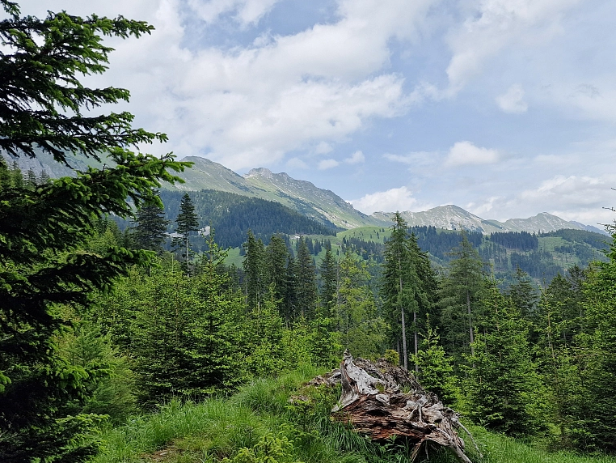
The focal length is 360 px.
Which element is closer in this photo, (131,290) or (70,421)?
(70,421)

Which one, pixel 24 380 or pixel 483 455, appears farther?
pixel 483 455

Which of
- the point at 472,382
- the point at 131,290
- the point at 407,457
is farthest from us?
the point at 131,290

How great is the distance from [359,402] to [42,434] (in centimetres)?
626

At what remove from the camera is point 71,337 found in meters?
12.6

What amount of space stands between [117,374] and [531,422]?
16930 mm

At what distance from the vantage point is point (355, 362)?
37.2ft

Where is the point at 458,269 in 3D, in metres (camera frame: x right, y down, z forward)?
(17.32, 4.31, 40.05)

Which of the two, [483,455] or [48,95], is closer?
[48,95]

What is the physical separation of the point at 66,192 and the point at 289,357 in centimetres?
1997

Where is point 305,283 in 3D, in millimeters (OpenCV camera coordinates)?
(71, 9294, 66858)

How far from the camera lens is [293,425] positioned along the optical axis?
7671 mm

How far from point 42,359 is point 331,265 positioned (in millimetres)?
60890

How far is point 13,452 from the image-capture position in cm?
369

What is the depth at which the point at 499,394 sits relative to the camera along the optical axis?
15.9 meters

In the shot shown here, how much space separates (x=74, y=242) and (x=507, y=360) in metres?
17.3

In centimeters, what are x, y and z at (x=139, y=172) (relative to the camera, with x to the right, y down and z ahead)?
(-148, -54, 340)

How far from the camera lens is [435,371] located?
15.9 m

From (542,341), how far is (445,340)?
1185 centimetres

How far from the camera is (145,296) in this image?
67.6 feet

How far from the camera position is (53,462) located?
12.9ft

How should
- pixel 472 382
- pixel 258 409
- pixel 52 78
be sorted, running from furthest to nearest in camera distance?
1. pixel 472 382
2. pixel 258 409
3. pixel 52 78

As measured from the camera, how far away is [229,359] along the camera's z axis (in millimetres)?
14505
